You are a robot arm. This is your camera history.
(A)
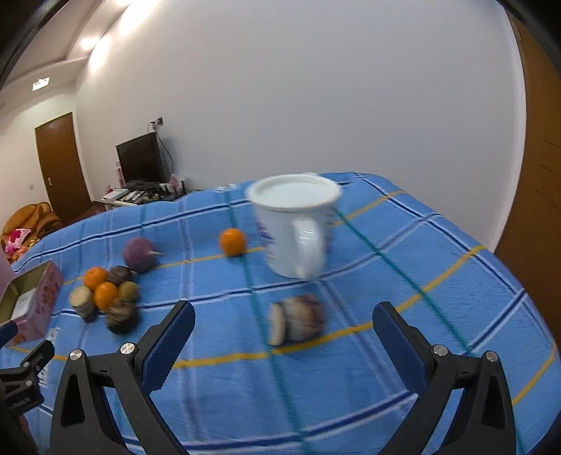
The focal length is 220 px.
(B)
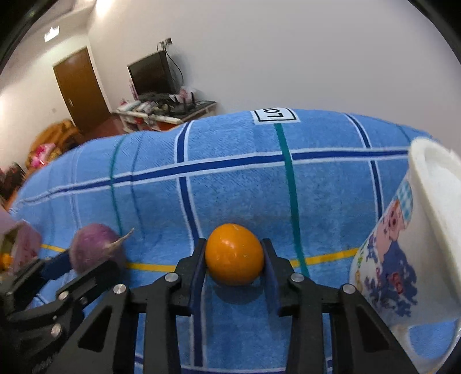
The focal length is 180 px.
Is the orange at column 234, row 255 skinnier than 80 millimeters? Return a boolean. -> true
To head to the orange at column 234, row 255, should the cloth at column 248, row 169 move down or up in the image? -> down
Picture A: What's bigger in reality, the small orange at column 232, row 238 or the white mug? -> white mug
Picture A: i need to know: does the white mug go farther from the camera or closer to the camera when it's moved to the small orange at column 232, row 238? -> farther
